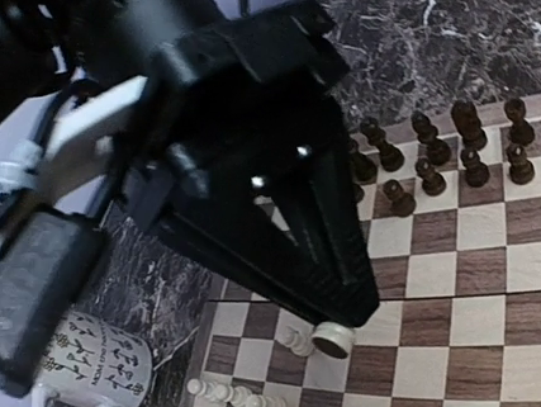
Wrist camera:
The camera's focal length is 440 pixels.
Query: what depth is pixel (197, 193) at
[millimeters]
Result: 123
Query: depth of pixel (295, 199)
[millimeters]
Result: 169
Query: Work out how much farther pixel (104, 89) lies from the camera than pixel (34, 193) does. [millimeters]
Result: 39
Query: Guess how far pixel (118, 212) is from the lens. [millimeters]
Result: 605
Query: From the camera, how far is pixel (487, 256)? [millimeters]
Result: 224
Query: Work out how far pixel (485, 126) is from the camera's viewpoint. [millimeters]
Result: 269
